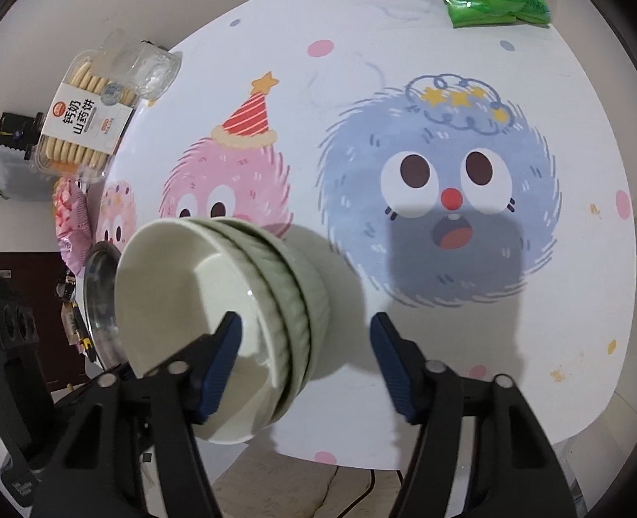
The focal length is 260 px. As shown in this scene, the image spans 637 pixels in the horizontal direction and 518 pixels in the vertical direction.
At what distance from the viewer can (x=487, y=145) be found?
0.132m

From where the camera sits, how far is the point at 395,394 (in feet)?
0.260

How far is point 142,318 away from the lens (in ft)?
0.423

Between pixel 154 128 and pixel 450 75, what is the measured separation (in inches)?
13.13

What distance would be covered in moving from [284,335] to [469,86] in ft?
0.667

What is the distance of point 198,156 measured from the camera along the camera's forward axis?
216 mm

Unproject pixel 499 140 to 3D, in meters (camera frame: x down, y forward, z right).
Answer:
(-0.079, 0.128, 0.125)

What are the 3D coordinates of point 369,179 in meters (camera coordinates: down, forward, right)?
(-0.052, 0.162, 0.035)

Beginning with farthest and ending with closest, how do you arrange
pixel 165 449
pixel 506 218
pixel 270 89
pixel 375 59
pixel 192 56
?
pixel 192 56 > pixel 270 89 > pixel 375 59 > pixel 506 218 > pixel 165 449

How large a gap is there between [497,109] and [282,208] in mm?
181

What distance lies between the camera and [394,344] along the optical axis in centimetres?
8.9

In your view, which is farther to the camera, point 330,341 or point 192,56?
point 192,56

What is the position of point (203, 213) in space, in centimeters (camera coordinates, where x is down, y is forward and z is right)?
(-4.2, 21.3, -10.5)

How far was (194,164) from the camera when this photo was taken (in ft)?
0.715

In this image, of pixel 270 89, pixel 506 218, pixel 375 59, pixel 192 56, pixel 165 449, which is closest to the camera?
pixel 165 449

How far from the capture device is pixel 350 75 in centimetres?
16.2

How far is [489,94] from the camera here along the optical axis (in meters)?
0.126

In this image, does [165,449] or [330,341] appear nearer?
[165,449]

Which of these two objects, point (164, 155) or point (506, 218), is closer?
point (506, 218)

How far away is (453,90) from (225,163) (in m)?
0.198

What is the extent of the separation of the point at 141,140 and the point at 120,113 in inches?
3.46

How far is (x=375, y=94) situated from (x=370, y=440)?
267mm

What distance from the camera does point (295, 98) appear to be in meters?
0.179
